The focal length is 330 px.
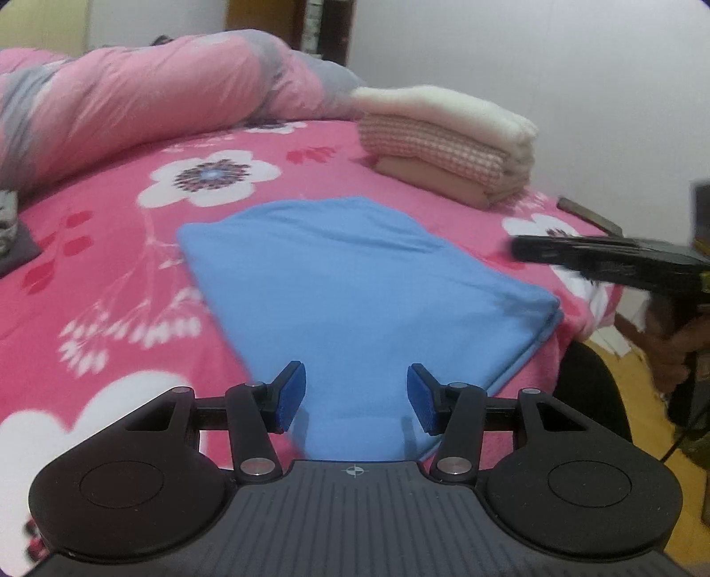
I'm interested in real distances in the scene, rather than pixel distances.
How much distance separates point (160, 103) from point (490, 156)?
0.621 metres

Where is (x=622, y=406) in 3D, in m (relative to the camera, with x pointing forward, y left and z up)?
(0.226, -0.250, -0.106)

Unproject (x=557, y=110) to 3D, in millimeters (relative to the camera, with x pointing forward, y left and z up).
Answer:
(1041, -831, 753)

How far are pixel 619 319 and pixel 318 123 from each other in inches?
54.29

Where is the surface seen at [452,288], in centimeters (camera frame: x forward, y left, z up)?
(28.1, -8.4, 0.4)

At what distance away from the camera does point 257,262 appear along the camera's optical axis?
0.281 metres

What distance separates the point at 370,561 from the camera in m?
0.039

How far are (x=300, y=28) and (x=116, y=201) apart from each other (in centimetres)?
263.4

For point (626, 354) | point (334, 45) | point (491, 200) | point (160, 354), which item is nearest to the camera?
point (160, 354)

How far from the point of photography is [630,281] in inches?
5.64

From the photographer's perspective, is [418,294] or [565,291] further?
[565,291]

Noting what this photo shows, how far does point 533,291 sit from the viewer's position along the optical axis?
0.275m

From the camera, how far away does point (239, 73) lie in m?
0.626

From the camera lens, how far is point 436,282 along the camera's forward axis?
0.937 ft

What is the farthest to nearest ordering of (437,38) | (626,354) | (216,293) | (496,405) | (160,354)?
(437,38)
(626,354)
(216,293)
(160,354)
(496,405)

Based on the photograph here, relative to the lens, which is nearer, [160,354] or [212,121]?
[160,354]

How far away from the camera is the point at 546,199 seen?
60.0cm

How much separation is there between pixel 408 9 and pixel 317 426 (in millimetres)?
1988

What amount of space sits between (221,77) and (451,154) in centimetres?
53.8

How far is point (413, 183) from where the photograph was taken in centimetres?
56.5

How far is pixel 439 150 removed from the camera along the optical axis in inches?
19.05

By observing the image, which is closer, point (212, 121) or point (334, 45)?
point (212, 121)

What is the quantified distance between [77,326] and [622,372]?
58.95 inches
